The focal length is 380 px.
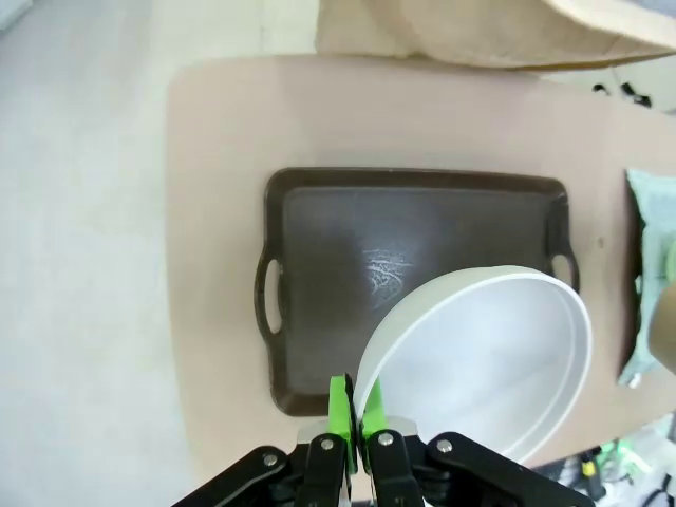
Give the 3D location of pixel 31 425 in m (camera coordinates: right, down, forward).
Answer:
(-1.157, 0.629, 1.049)

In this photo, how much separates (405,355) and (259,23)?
137.9 centimetres

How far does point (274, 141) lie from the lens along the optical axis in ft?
1.431

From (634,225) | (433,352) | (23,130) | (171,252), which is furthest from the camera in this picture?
(23,130)

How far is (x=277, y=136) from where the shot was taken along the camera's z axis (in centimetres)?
43.6

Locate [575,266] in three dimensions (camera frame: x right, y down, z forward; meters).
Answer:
(0.390, 0.008, 0.531)

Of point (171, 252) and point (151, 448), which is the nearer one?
point (171, 252)

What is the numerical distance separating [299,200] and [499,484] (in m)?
0.390

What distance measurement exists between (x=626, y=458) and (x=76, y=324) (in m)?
1.683

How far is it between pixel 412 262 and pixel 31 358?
4.460ft

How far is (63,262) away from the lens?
1.065 metres

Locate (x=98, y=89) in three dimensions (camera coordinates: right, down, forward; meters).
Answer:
(-0.813, -0.601, 1.070)

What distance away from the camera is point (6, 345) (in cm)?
102.2

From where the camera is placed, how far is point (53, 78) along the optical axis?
3.396 feet

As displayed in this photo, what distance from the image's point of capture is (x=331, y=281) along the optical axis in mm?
456

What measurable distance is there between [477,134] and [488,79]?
9.4cm

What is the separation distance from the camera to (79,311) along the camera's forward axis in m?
1.085

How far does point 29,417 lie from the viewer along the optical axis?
104.5cm

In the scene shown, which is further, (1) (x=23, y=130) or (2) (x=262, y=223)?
(1) (x=23, y=130)

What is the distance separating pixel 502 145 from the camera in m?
0.493

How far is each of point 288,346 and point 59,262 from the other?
106.0cm

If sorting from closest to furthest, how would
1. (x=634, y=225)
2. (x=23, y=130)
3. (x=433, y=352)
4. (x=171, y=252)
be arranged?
(x=433, y=352), (x=171, y=252), (x=634, y=225), (x=23, y=130)

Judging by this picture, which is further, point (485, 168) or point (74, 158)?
point (74, 158)
